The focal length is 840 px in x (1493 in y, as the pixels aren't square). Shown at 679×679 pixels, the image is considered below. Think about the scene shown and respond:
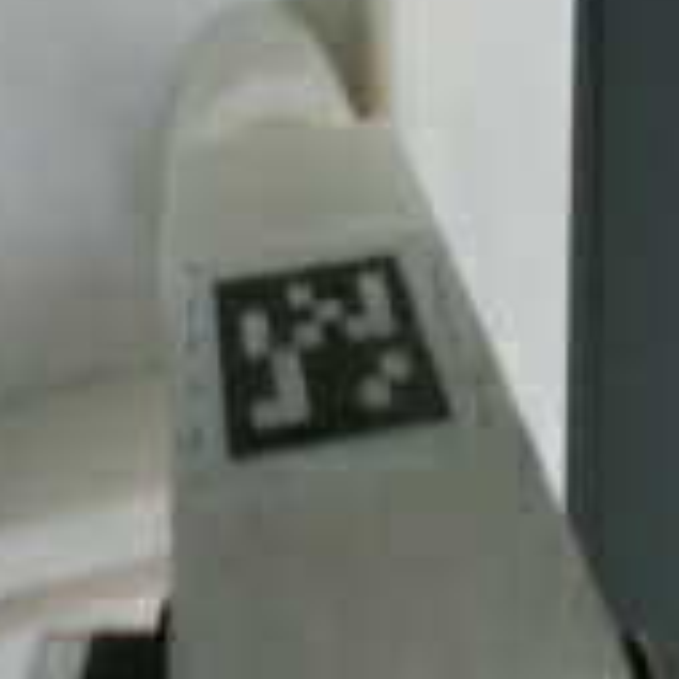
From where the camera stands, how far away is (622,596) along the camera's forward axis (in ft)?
0.615

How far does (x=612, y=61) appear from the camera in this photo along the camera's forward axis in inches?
6.17

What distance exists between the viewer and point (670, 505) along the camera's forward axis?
184mm

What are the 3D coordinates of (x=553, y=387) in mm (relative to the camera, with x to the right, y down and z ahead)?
(35, 4, 141)

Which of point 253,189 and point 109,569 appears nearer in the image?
point 253,189

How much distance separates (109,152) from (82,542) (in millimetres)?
38

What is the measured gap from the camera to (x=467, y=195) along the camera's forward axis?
129 mm

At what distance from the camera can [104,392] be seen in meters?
0.152

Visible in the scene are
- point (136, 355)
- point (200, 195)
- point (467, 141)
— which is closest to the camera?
point (200, 195)

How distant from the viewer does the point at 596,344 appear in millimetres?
171

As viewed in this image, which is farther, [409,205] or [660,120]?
[660,120]

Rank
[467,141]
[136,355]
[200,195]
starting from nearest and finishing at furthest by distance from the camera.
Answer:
[200,195], [467,141], [136,355]

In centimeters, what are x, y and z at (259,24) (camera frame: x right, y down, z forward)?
(-1.3, -2.9, 13.8)

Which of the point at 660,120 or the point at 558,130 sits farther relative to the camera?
the point at 660,120

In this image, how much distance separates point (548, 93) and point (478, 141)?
0.011 m

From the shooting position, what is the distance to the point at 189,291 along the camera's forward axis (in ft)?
0.311

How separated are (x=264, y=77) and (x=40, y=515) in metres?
0.053

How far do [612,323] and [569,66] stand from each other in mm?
52

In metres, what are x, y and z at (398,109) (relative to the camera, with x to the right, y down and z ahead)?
(0.009, -0.019, 0.124)

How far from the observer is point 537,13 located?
12.4 centimetres

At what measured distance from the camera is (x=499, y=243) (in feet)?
0.434

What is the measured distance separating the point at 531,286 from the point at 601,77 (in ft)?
0.119

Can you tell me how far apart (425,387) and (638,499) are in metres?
0.114
